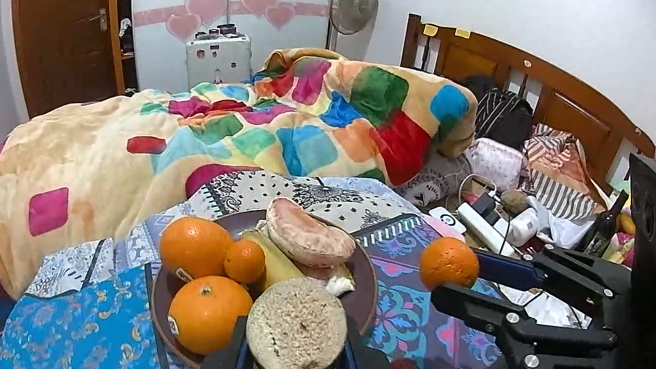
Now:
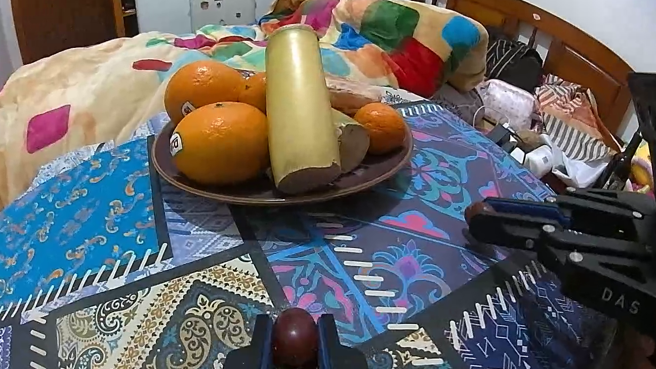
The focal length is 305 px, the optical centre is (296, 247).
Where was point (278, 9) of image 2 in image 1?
[272, 66]
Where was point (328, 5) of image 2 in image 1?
[319, 68]
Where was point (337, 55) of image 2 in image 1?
[325, 135]
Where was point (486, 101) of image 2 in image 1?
[475, 162]
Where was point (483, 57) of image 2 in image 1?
[472, 121]
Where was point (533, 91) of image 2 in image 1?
[522, 145]
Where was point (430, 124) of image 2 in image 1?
[403, 249]
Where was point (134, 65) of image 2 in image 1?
[129, 145]
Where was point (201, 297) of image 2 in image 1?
out of view
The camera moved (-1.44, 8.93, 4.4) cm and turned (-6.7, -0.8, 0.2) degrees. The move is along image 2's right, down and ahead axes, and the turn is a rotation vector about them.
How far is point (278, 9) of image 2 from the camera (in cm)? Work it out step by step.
In image 1: (272, 66)
Lens distortion: too large to triangulate
Depth ≈ 86.5 cm
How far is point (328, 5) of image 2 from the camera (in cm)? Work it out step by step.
In image 1: (319, 68)
Lens distortion: too large to triangulate
Depth ≈ 66.0 cm
